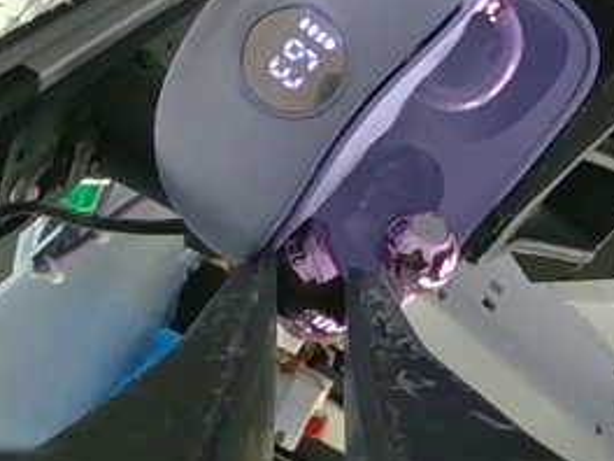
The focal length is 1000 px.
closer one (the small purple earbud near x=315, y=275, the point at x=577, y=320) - the small purple earbud near x=315, y=275
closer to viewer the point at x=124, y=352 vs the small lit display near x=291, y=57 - the small lit display near x=291, y=57
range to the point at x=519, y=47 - 16 cm
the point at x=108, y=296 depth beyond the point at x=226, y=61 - 57 cm
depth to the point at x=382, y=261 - 16 cm
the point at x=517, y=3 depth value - 16 cm
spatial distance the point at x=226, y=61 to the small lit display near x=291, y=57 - 1 cm
